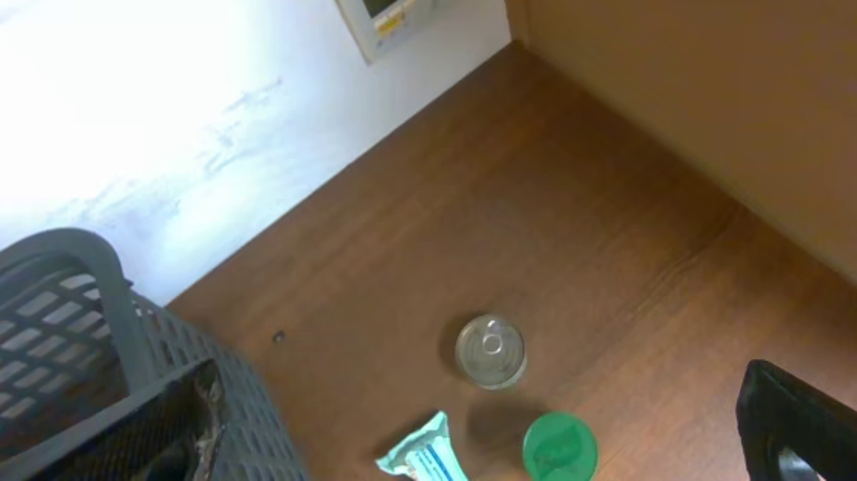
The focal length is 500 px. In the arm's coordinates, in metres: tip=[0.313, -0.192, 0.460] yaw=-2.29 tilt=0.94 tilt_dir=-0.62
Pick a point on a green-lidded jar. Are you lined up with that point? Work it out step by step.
Green-lidded jar: at (560, 441)
Going straight down, the gripper lands at: (549, 455)
Gap right in the picture ~ 0.009 m
Gap up in the picture ~ 0.011 m
Picture right, in the arm's axes = (cos(yaw), sin(yaw)) = (cos(-2.29), sin(-2.29)) = (-0.659, -0.752)
Picture up, in the arm's axes = (-sin(yaw), cos(yaw)) = (0.752, -0.659)
Move = gap right * picture right + gap up * picture up = 0.009 * (-0.659, -0.752) + 0.011 * (0.752, -0.659) = (0.002, -0.014) m
New position = tip + move = (0.313, -0.192) + (0.002, -0.014) = (0.315, -0.206) m
Length of the move = sqrt(0.002**2 + (-0.014)**2) = 0.014 m
Lined up (within 0.02 m)? 0.014 < 0.02, so yes
